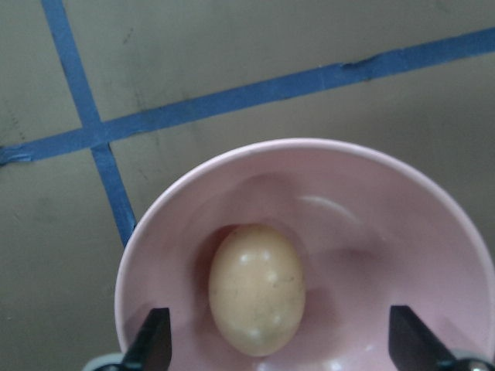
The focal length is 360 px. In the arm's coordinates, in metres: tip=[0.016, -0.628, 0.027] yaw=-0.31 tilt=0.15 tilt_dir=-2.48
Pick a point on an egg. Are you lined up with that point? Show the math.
Egg: pixel (255, 288)
Going straight down, the gripper lands at: (277, 315)
Offset right in the picture ≈ -0.009 m
Offset up in the picture ≈ 0.018 m
Picture right, in the arm's axes = (cos(yaw), sin(yaw)) = (cos(-0.31), sin(-0.31)) = (0.952, -0.305)
Picture up, in the arm's axes = (-sin(yaw), cos(yaw)) = (0.305, 0.952)
Move = offset right × picture right + offset up × picture up = -0.009 × (0.952, -0.305) + 0.018 × (0.305, 0.952) = (-0.003, 0.020) m
Target = tip + move = (0.016, -0.628) + (-0.003, 0.020) = (0.013, -0.608) m
Distance to move = √((-0.003)² + 0.020²) = 0.02022 m
Lined up (within 0.02 m)? 0.02022 ≥ 0.02, so no
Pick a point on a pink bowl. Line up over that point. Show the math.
Pink bowl: pixel (371, 217)
Going straight down, the gripper lands at: (277, 315)
Offset right in the picture ≈ 0.040 m
Offset up in the picture ≈ 0.044 m
Picture right, in the arm's axes = (cos(yaw), sin(yaw)) = (cos(-0.31), sin(-0.31)) = (0.952, -0.305)
Picture up, in the arm's axes = (-sin(yaw), cos(yaw)) = (0.305, 0.952)
Move = offset right × picture right + offset up × picture up = 0.040 × (0.952, -0.305) + 0.044 × (0.305, 0.952) = (0.051, 0.030) m
Target = tip + move = (0.016, -0.628) + (0.051, 0.030) = (0.067, -0.598) m
Distance to move = √(0.051² + 0.030²) = 0.059 m
Lined up to begin with (within 0.02 m)? 0.059 ≥ 0.02, so no
